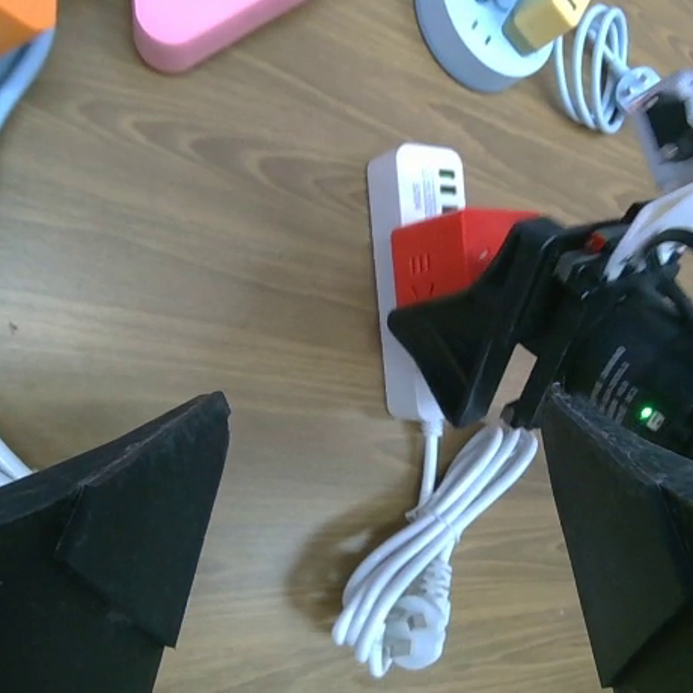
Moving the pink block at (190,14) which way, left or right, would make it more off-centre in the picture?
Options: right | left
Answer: left
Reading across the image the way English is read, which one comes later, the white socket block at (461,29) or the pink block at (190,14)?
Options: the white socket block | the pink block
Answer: the white socket block
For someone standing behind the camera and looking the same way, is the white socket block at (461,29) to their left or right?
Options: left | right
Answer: right
